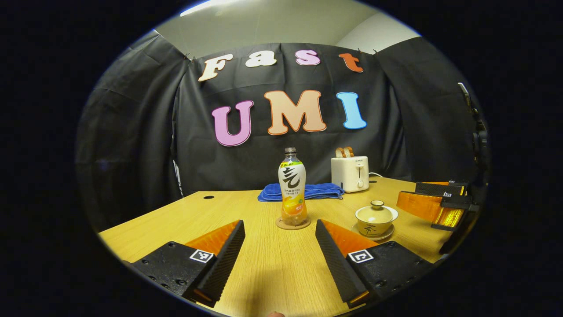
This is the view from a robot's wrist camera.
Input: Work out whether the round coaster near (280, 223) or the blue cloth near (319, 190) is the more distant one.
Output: The blue cloth is farther.
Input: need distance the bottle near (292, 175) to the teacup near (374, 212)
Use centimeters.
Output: 20 centimeters
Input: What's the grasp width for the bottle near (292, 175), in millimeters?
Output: It's about 54 millimeters across.
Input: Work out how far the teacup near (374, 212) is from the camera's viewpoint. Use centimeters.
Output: Looks like 22 centimeters.
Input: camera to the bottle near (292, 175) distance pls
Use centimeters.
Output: 29 centimeters, roughly.
